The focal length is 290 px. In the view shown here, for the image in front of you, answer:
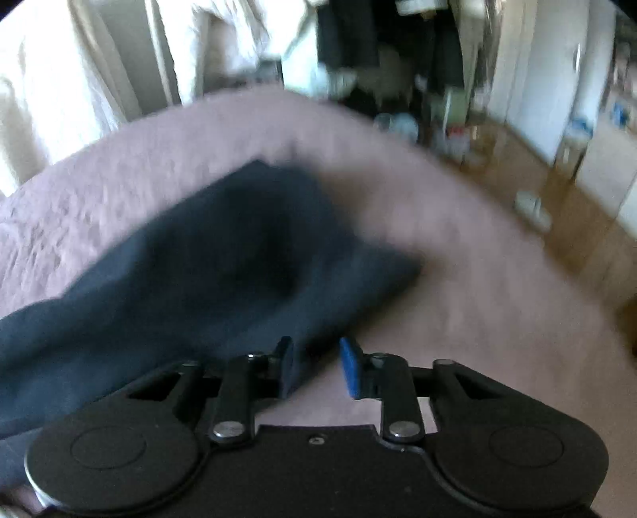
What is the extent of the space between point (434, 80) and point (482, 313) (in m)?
1.46

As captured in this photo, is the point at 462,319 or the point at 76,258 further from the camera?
the point at 76,258

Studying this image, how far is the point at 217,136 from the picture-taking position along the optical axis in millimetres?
421

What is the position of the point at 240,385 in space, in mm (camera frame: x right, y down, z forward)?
(-19, 29, 75)

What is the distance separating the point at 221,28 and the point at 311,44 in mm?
293

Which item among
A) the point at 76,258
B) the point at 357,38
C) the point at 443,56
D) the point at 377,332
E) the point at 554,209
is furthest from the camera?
the point at 554,209

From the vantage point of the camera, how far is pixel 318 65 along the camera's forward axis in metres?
0.79

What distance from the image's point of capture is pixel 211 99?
1.798 feet

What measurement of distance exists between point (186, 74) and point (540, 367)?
107.0 centimetres

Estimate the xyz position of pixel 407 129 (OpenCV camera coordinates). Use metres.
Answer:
(0.395, -0.610, 1.076)

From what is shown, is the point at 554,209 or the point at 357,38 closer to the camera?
the point at 357,38

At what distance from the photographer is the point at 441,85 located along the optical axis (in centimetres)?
115.8

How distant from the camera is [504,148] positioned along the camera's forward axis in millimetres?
1749

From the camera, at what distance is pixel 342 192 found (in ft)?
1.02

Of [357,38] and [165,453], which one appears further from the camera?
[357,38]

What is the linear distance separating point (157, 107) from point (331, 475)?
1.17 metres

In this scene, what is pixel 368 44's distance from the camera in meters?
0.78

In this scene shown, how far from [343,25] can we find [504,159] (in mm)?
1546

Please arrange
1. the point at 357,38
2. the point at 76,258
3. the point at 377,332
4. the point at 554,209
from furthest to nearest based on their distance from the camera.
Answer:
the point at 554,209 → the point at 357,38 → the point at 76,258 → the point at 377,332

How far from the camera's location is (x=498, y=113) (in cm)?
223.0

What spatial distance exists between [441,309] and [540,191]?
74.02 inches

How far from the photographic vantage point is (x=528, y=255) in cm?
25.1

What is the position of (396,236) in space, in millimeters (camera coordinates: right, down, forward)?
(80, -38, 270)
